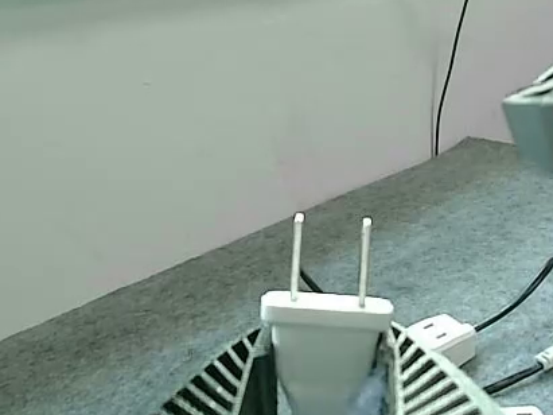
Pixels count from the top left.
Q1. depth from camera for the spot at (436, 205)
a) 121 mm b) 203 mm c) 568 mm d) 339 mm
A1. c

Q2. How far is the spot at (448, 303) from me, looking through this camera?
a) 398 mm b) 249 mm
A2. a

Q3. The spot at (526, 22) from the spot at (448, 303), distance?
a) 523 mm b) 169 mm c) 297 mm
A3. a

Q4. Measure the straight-line distance from the spot at (436, 205) to the spot at (476, 263).
a) 236 mm b) 426 mm c) 130 mm d) 72 mm
A4. c

Q5. The spot at (50, 233): less than 800 mm from camera?
a) No b) Yes
A5. b

Q6. Camera distance of the spot at (476, 263)?
a) 1005 mm b) 445 mm c) 669 mm d) 1510 mm
A6. b

Q7. How far away from the viewer does the spot at (30, 84) sit?
a) 216 mm b) 434 mm c) 874 mm
A7. b

Q8. Does the spot at (526, 22) sit beyond the 2000 mm mark from the camera?
a) No b) Yes
A8. a

